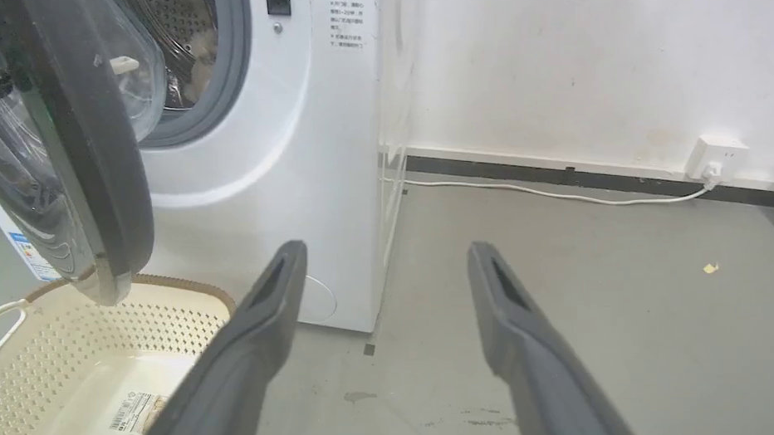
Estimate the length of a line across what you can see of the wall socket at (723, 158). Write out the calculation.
Physical size ≈ 11.4 cm
Edges: (691, 154), (745, 162)
Size in pixels = √((745 - 691)² + (162 - 154)²) = 55 px
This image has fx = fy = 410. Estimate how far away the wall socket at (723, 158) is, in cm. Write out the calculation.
Depth = focal length × physical size / size in pixels = 410 × 11.4 / 55 = 85.0 cm
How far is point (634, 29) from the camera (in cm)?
78.6
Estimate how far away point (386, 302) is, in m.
0.728
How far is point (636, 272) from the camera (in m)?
0.790
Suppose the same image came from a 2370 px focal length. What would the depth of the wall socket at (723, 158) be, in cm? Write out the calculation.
Depth = focal length × physical size / size in pixels = 2370 × 11.4 / 55 = 491.2 cm
